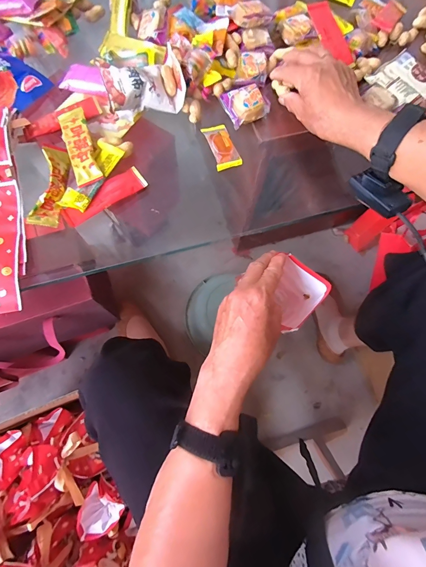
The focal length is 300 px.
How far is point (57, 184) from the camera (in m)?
0.346
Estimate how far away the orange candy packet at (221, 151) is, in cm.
39.4
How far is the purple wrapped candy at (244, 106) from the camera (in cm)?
40.6
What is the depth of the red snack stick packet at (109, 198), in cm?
37.2
